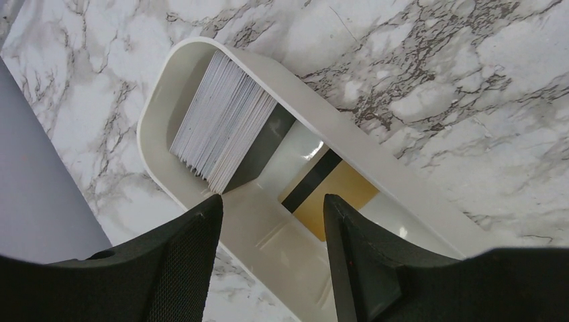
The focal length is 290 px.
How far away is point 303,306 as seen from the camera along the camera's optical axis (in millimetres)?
179

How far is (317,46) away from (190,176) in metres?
0.13

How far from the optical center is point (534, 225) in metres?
0.18

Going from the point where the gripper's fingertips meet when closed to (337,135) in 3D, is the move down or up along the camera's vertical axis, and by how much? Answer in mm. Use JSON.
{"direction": "up", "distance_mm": 35}

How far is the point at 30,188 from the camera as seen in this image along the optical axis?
14.34 inches

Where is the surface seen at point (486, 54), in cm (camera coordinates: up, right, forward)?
(6.7, 12.1, 17.5)

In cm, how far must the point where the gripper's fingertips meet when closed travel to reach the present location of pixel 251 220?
7.1

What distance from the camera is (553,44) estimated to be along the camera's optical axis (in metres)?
0.16

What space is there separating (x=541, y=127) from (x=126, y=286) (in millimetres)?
222

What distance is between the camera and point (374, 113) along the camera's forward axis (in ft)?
0.68

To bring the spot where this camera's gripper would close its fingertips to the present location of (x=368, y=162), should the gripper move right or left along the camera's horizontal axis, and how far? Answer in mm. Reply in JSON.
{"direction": "right", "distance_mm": 51}

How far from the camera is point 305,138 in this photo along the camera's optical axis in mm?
233

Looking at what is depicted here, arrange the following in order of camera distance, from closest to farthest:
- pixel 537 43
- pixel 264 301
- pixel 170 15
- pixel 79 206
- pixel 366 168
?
1. pixel 366 168
2. pixel 537 43
3. pixel 170 15
4. pixel 264 301
5. pixel 79 206

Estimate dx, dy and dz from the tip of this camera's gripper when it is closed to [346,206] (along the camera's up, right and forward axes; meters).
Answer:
(0.001, 0.032, -0.026)

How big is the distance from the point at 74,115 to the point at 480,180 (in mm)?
412

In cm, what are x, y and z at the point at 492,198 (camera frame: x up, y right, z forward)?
(-2.3, 13.6, 19.0)

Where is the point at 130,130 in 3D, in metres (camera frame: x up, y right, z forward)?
(0.037, -0.167, 0.308)

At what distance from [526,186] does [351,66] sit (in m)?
0.14

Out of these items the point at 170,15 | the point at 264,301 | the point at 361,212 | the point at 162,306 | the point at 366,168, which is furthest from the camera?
the point at 264,301

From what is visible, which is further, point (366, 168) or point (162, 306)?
point (366, 168)

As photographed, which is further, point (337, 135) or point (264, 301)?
point (264, 301)

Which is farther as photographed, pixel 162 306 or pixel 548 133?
pixel 548 133

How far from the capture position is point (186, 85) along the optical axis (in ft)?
0.63

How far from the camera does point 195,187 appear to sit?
0.677 feet

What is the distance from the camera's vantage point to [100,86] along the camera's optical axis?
31.1cm

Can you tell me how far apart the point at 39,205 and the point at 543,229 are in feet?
1.67

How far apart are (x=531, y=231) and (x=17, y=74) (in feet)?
1.81
